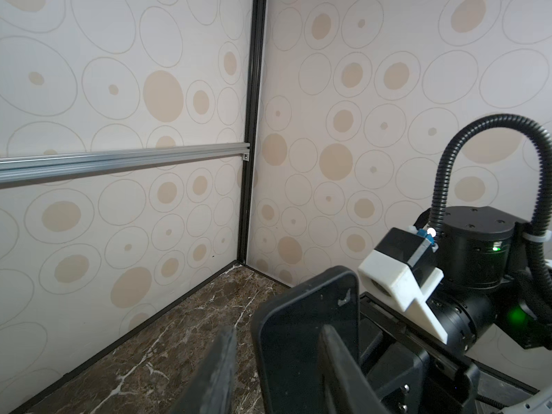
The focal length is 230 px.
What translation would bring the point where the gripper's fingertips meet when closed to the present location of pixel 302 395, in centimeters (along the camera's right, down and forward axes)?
(1.6, 5.3, 4.2)

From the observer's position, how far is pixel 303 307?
0.127 meters

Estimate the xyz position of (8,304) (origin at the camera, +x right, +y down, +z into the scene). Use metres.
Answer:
(-0.477, 0.162, 0.412)

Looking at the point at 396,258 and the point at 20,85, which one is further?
the point at 20,85

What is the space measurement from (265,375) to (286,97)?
0.757 metres

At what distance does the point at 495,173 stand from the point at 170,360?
0.859 metres

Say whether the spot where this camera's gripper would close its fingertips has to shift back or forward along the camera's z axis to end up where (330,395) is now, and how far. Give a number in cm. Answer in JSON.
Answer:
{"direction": "back", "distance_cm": 1.7}

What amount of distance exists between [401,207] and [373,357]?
543 millimetres

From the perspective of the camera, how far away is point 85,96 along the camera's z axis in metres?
0.427

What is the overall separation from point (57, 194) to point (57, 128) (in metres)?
0.111

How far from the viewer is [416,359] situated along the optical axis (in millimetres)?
172

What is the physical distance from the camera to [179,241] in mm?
710

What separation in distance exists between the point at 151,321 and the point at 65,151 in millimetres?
447

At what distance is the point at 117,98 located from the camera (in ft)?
1.547

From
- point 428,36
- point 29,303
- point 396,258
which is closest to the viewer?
point 396,258

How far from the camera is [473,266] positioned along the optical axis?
0.197 metres

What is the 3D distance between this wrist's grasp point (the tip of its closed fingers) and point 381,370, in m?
0.129

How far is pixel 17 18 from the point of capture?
0.337 metres

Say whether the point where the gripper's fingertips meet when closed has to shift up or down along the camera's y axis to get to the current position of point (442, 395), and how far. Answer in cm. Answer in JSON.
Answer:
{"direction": "down", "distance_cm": 7.8}

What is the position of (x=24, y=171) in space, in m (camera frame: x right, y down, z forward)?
(-0.401, -0.053, 0.369)

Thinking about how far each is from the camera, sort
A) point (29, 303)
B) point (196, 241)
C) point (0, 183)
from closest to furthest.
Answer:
point (0, 183), point (29, 303), point (196, 241)

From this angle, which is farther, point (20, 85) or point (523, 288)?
point (20, 85)

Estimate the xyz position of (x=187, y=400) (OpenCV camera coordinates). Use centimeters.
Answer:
(-2.3, 4.7, 6.0)

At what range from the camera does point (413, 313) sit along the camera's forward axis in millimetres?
180

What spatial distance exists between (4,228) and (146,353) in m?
0.368

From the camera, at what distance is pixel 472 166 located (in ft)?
1.809
